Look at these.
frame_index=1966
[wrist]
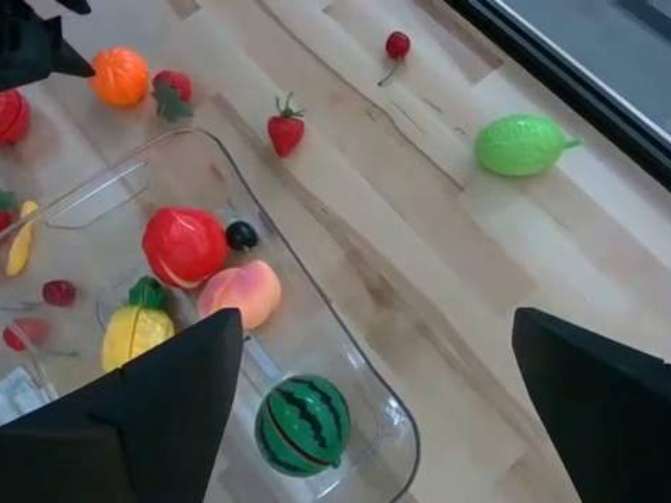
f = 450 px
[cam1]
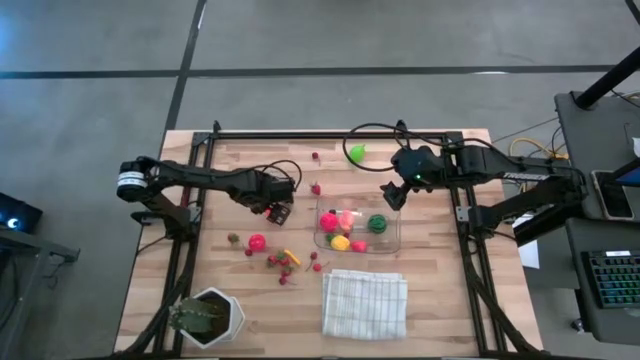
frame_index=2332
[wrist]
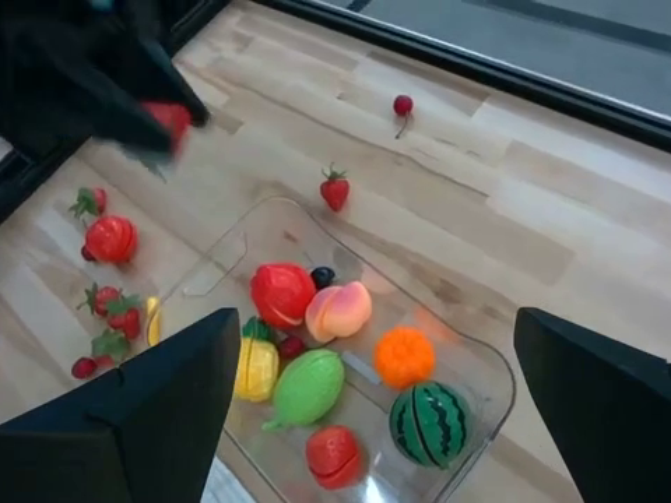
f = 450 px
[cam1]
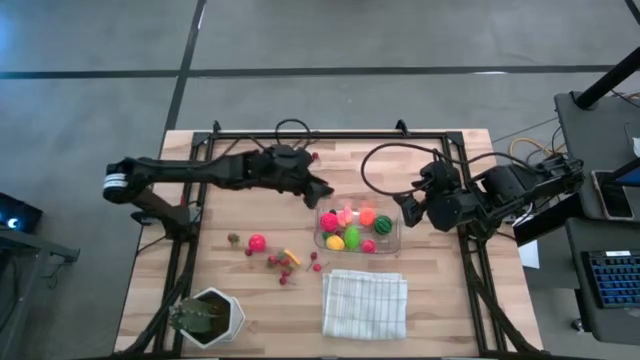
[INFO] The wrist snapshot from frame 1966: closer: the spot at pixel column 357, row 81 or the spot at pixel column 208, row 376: The spot at pixel column 208, row 376
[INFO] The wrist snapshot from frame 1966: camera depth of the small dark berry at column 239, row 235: 37 centimeters
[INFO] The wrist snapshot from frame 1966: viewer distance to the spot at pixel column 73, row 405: 6 centimeters
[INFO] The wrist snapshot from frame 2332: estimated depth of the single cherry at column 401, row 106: 52 centimeters
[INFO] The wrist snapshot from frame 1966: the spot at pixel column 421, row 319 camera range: 35 centimeters
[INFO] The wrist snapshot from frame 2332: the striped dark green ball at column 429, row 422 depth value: 32 centimeters
